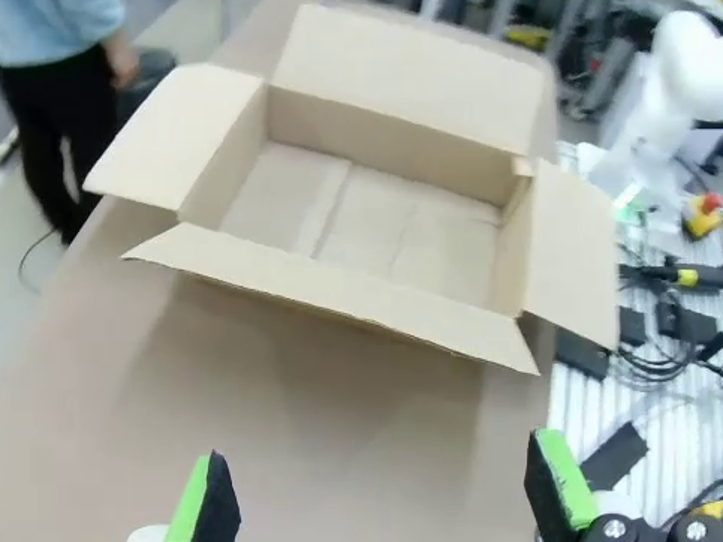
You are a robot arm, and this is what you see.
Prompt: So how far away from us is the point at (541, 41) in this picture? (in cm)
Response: 244.7 cm

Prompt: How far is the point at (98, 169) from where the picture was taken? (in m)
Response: 0.531 m

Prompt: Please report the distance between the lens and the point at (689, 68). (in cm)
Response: 69.6 cm

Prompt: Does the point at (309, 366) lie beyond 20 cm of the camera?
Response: Yes

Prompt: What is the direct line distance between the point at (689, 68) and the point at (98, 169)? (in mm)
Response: 835 mm

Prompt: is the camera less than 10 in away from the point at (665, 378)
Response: No

